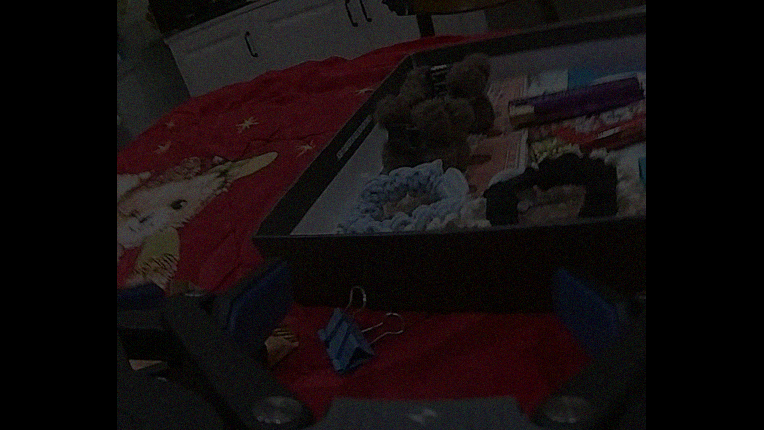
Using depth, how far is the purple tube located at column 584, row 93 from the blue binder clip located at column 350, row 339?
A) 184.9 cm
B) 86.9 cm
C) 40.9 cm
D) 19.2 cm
D
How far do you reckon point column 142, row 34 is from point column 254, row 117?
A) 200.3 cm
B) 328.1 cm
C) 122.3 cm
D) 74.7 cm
A
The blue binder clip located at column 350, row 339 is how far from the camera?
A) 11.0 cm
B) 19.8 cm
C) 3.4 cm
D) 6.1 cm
B
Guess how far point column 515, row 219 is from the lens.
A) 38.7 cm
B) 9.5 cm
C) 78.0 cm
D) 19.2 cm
D
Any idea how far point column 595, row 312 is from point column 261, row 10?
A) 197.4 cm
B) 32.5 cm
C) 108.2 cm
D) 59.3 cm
A
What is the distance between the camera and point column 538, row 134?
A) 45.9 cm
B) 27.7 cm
B
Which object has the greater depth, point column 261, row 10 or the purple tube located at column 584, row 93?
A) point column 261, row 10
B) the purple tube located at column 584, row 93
A
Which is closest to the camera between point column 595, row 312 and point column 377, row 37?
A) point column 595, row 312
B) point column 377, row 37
A
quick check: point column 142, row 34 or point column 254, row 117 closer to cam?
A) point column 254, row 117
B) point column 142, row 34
A
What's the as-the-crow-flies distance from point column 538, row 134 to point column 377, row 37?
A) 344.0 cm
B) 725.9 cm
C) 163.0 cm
C
